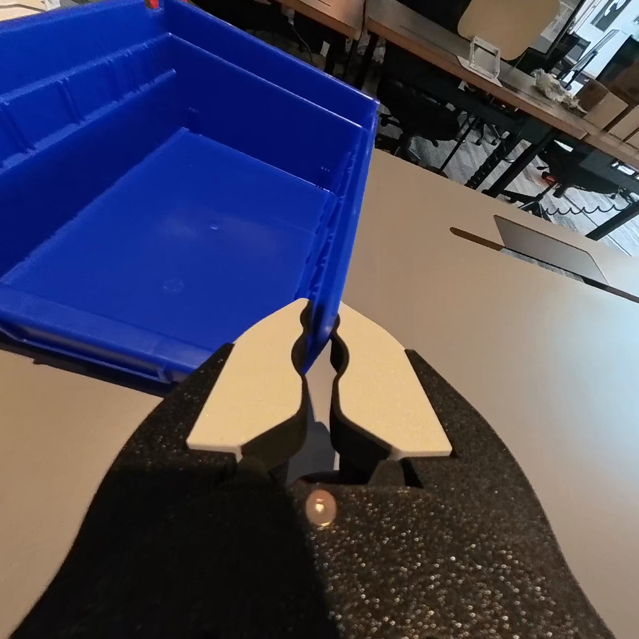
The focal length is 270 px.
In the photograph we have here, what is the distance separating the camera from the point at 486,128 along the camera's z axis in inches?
134.85

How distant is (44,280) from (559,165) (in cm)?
266.2

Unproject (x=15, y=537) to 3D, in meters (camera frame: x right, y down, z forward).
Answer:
(-0.141, 0.101, 0.124)

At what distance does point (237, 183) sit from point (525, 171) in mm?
3849

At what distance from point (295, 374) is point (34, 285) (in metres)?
0.205

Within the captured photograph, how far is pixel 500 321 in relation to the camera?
0.355 metres

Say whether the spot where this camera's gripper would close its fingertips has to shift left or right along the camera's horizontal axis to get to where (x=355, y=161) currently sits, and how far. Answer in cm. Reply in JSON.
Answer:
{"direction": "right", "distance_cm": 3.1}

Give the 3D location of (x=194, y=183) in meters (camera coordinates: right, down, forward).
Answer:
(-0.124, -0.135, 0.266)

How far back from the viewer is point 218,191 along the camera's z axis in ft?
0.888

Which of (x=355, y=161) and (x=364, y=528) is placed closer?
(x=364, y=528)

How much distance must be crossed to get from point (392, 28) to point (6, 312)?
1.655m

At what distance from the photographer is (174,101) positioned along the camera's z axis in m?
0.270

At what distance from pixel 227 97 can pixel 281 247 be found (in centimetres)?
16.8

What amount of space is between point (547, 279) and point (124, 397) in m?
0.599

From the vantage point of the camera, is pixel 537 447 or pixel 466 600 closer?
pixel 466 600

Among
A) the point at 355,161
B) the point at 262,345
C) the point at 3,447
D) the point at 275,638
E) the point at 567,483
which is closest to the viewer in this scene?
the point at 275,638

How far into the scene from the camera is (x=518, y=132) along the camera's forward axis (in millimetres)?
1416

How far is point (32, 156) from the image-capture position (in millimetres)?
166

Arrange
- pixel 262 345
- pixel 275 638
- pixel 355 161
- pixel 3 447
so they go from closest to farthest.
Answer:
pixel 275 638 < pixel 262 345 < pixel 3 447 < pixel 355 161

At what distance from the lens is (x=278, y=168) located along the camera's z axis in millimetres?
322

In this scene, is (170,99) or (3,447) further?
(170,99)

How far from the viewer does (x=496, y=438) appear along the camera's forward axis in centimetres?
6.5

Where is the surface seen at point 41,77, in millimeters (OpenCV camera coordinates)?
(-166, -145, 160)

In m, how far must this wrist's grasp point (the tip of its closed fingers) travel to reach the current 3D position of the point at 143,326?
0.128

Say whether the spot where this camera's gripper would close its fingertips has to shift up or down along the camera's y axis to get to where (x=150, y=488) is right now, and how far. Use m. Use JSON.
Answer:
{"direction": "down", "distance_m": 0.045}

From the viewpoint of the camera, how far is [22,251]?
179 mm

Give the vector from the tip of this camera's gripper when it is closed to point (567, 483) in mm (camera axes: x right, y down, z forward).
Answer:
(238, 168, 114)
